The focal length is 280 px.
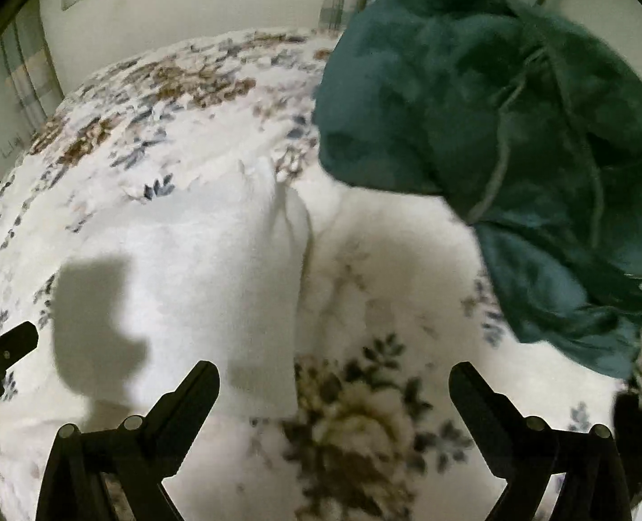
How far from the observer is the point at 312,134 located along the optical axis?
1.088ft

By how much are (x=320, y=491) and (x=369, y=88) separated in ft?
1.27

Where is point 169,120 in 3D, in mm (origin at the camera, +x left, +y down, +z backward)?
(233, -219, -341)

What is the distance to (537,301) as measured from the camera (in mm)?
237

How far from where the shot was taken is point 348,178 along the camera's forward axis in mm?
296

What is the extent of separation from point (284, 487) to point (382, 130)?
1.114 feet

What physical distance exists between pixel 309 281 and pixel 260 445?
140mm

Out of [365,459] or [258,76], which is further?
[258,76]

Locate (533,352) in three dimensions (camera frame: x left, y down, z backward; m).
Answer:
(-0.231, 0.096, -0.225)

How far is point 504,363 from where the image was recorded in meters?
0.22

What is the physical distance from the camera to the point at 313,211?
10.92 inches

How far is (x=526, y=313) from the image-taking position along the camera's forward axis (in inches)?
9.35

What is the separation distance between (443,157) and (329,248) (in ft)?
0.53

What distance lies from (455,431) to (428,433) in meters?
0.03

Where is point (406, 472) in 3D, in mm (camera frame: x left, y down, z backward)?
(-66, 166, -164)

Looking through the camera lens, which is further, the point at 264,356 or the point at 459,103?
the point at 459,103

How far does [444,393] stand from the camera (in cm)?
20.1

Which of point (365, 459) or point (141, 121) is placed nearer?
point (365, 459)

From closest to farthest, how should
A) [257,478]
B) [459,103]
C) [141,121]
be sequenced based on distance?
[257,478], [459,103], [141,121]

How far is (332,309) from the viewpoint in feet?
0.75

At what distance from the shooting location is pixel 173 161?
29.9 cm

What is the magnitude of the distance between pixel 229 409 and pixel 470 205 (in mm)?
313

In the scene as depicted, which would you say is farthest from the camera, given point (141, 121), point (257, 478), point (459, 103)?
point (141, 121)
